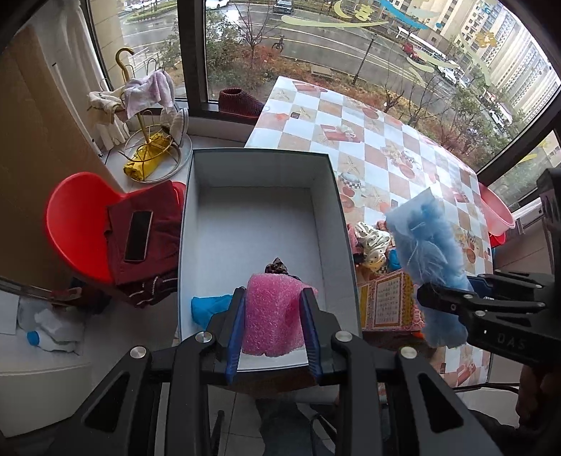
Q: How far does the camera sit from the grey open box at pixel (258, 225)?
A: Approx. 358 mm.
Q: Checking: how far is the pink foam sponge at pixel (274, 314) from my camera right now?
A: Approx. 101 mm.
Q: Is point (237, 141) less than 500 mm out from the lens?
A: No.
